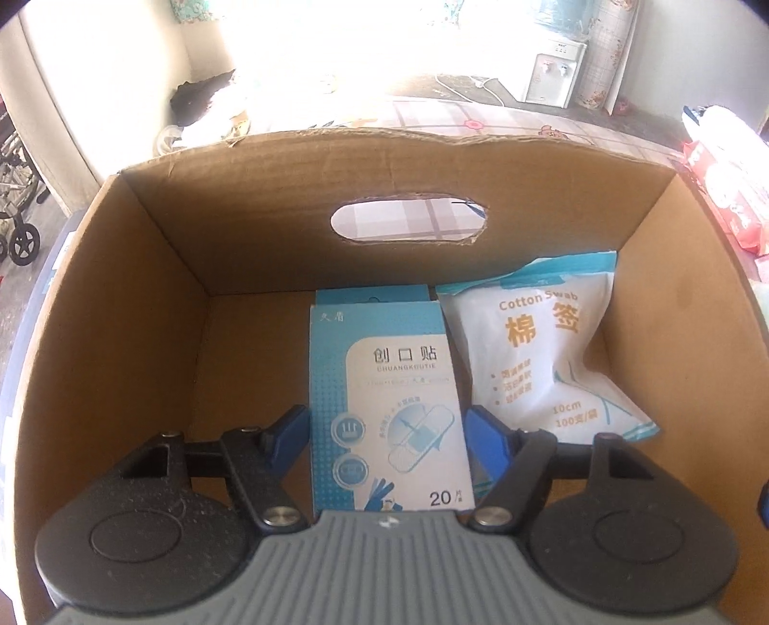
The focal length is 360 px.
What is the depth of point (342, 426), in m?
0.167
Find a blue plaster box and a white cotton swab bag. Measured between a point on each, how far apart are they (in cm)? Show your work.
Blue plaster box: pixel (384, 384), depth ≈ 17.7 cm
White cotton swab bag: pixel (543, 356), depth ≈ 16.1 cm
Offset in the image plane ≈ 7.8 cm
Depth offset = 17.7 − 16.1 = 1.6 cm
Distance = √(offset in the image plane² + depth offset²) = √(7.8² + 1.6²) = 8.0 cm
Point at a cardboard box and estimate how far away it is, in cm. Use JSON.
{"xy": [144, 298], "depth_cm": 15.6}
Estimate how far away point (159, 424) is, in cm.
15.8
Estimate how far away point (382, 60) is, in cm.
130.4
